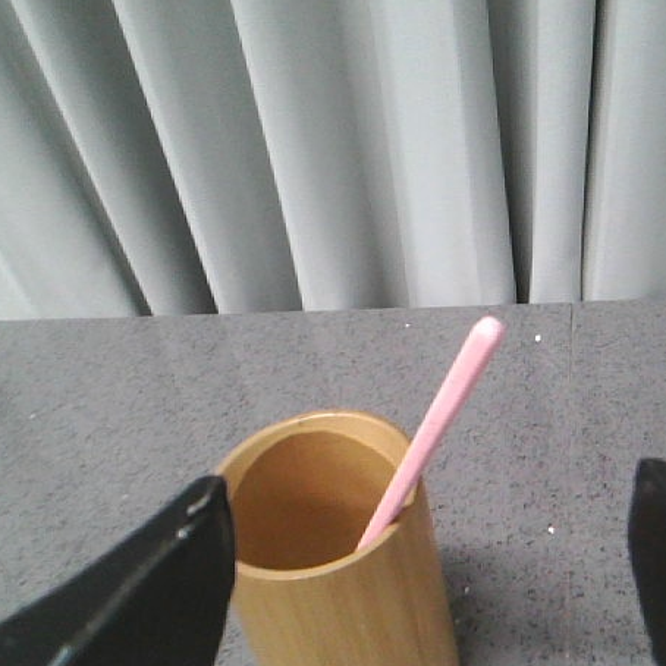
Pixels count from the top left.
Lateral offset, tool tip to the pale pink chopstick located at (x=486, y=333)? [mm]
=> 11 mm right
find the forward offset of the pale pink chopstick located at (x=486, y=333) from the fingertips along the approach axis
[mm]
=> 66 mm
